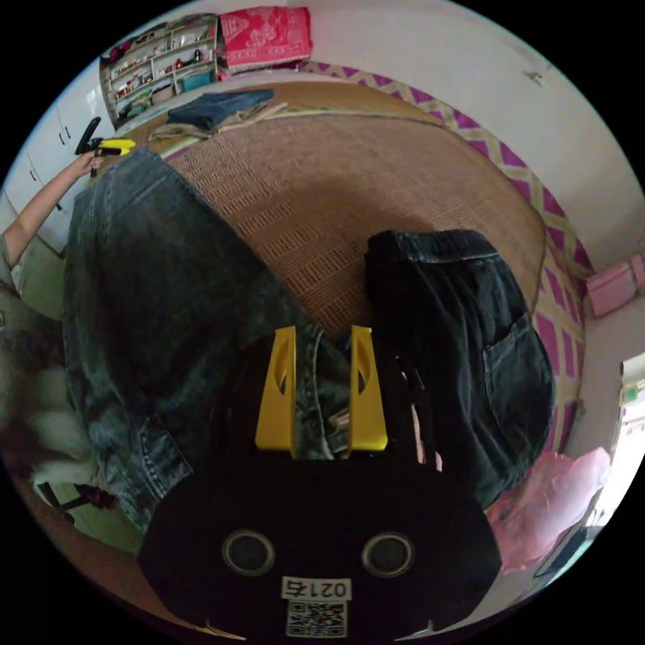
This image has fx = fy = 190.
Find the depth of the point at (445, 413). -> The estimated depth of the point at (445, 413) from the camera is 14 cm.
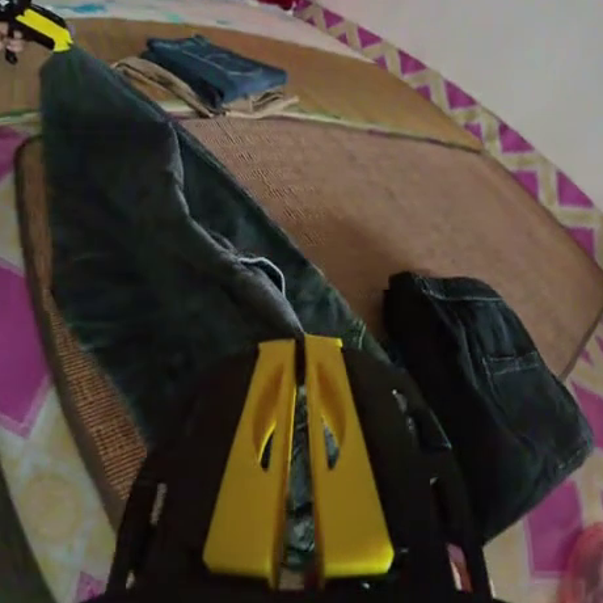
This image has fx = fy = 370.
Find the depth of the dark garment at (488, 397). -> The estimated depth of the dark garment at (488, 397) from the camera is 41 cm.
